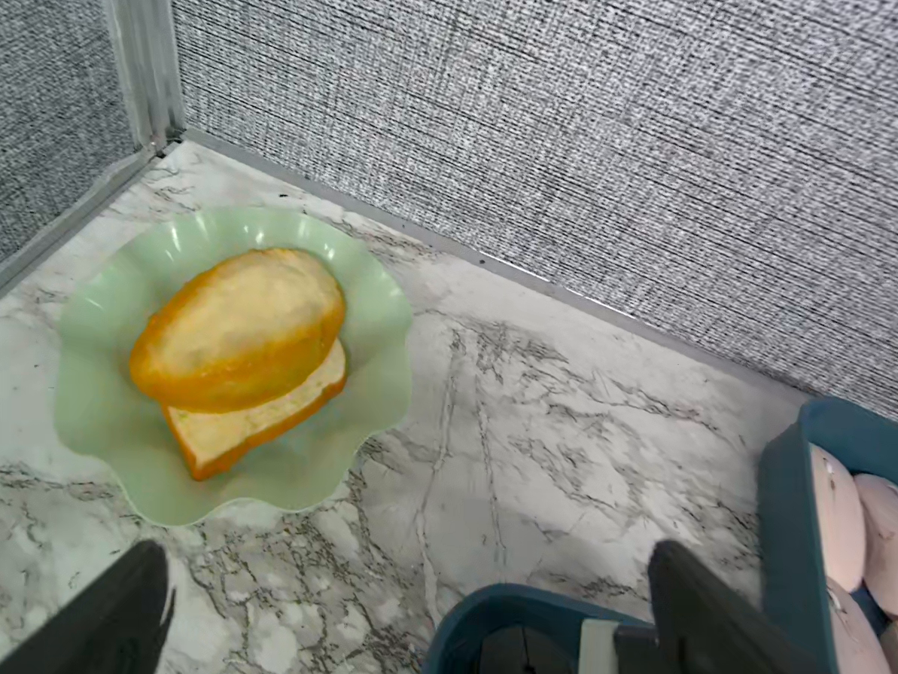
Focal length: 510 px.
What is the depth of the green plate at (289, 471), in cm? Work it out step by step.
Actual size ~ 21.4 cm
Opposite edges: (59, 366), (409, 366)
Apparent size = 409 - 59 = 350 px
Distance from the camera = focal length * actual size / apparent size = 510 * 21.4 / 350 = 31.2 cm
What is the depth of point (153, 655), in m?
0.091
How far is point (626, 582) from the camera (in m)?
0.341
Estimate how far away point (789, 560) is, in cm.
32.7
